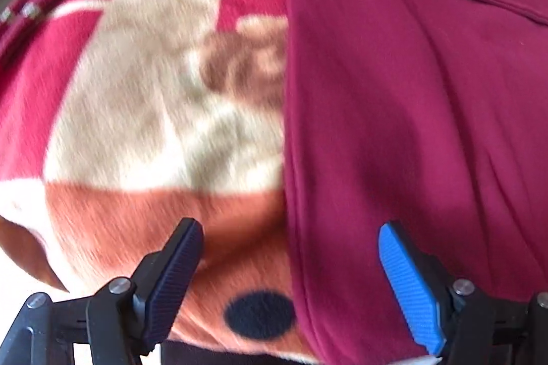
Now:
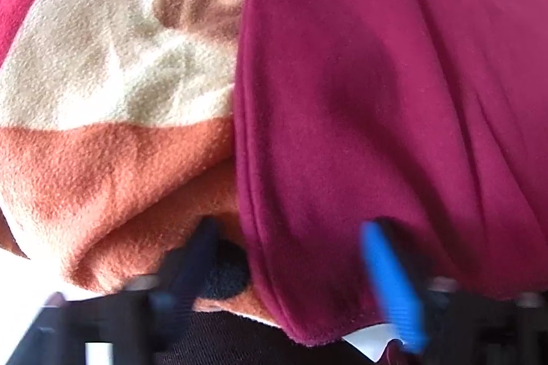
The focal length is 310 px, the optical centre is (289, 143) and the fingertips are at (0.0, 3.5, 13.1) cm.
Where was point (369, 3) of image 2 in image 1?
[396, 73]
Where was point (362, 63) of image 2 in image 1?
[391, 137]
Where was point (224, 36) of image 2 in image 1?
[269, 106]
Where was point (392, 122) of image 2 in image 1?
[417, 190]
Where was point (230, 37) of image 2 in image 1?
[275, 107]
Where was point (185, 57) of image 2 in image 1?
[236, 127]
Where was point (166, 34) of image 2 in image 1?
[215, 100]
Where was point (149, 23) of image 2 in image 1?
[198, 89]
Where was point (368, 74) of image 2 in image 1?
[396, 148]
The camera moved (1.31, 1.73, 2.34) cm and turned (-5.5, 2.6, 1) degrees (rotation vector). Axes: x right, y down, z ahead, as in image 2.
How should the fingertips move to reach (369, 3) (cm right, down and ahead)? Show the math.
In image 1: (396, 73)
Lens distortion: too large to triangulate
Estimated depth ≈ 16.2 cm
Right of the camera ≈ 4.7 cm
Down from the camera ≈ -8.1 cm
Offset = (right, down, depth) - fingertips = (4.7, -8.1, 16.2) - (0.0, 3.5, 13.1) = (4.7, -11.6, 3.1) cm
Would the fingertips close on that exact spot? no
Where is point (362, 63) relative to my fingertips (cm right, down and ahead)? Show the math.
In image 1: (391, 137)
Lens distortion: small
Corrected for the turn = (391, 137) rotated by (5.5, -2.6, -1) degrees = (376, 106)
Shift in y = 106 - 63 = 43 px
Pixels from centre = 106 - 143 = -37 px
Depth = (focal length · move down - pixels from centre · move ahead) / shift = (310 · 1.73 - (-37) · 2.34) / 43 = (536.3 - (-86.58)) / 43 = 622.88 / 43 = 14.5 cm
Right of the camera ≈ 3.6 cm
Down from the camera ≈ -3.9 cm
Offset = (right, down, depth) - fingertips = (3.6, -3.9, 14.5) - (0.0, 3.5, 13.1) = (3.6, -7.4, 1.4) cm
Would the fingertips close on that exact spot? no
